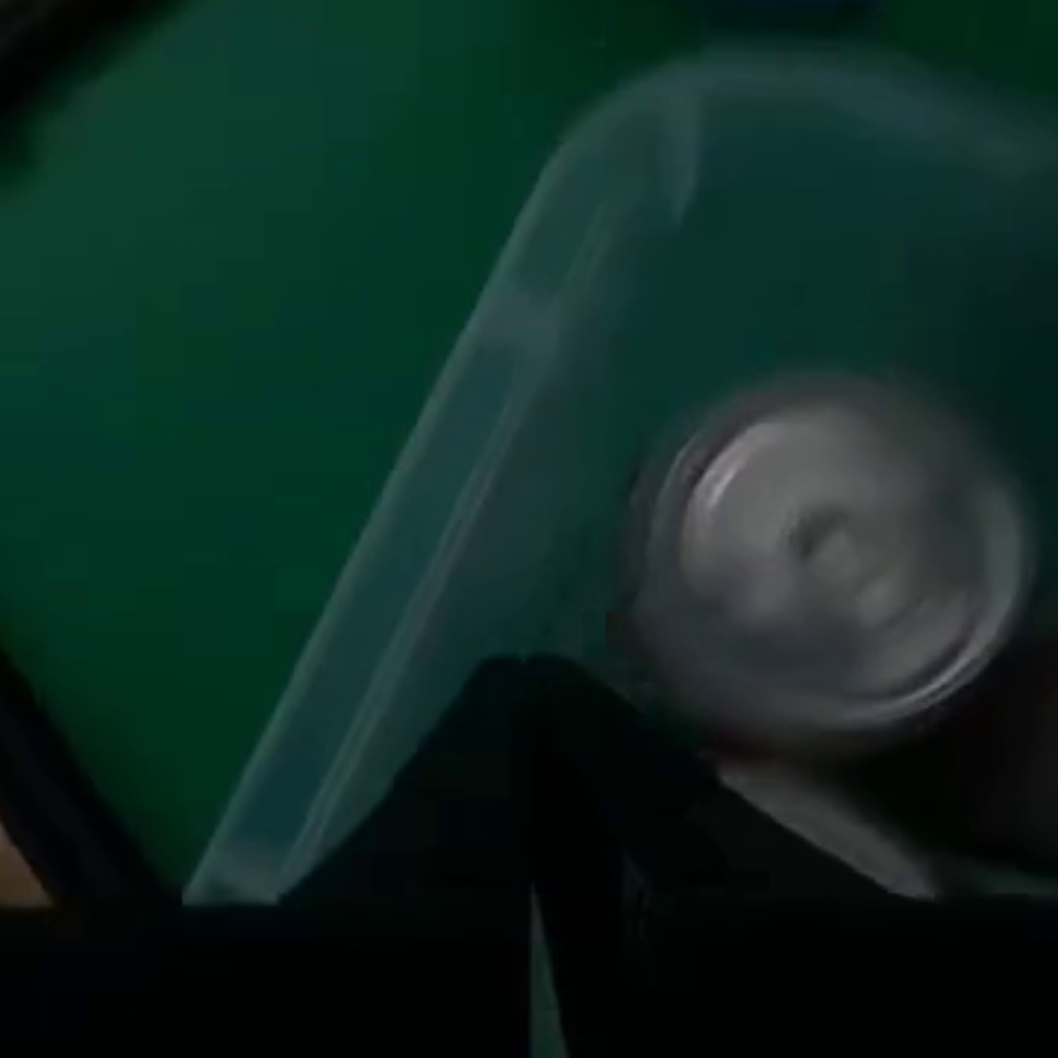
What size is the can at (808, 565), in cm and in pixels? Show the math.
Physical span ≈ 6.4 cm
Opposite edges: (627, 565), (1030, 565)
Span in pixels = 1030 - 627 = 403 px
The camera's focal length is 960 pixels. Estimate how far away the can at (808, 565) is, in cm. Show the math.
Depth = focal length × physical span / span in pixels = 960 × 6.4 / 403 = 15.2 cm
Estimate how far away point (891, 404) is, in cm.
15.9
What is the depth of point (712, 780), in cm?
7.4
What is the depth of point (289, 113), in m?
0.32
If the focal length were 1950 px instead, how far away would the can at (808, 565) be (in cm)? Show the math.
Depth = focal length × physical span / span in pixels = 1950 × 6.4 / 403 = 31.0 cm
